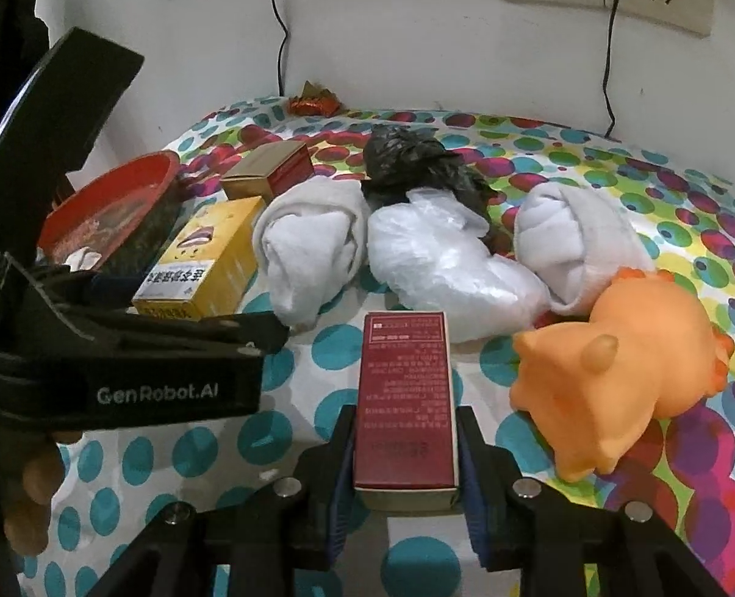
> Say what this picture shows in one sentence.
A gripper holds a small dark red box above a table with a colourful dotted cloth, where boxes, rolled white cloths, plastic bags and an orange toy are scattered.
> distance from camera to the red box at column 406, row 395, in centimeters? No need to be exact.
11 cm
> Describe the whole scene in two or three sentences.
A table against a pale wall is covered with a cloth printed with colourful dots. On it are small boxes, two bundled white cloths, a white plastic bag, a black plastic bag, an orange animal-shaped toy and a red-rimmed basin. Black gripper jaws hold a dark red box in the foreground, and another black device marked GenRobot.AI reaches in from the left with a hand partly visible below it.
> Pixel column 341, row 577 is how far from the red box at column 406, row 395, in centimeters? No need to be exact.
7 cm
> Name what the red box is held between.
the gripper's two black jaws
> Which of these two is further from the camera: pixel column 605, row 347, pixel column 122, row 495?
pixel column 122, row 495
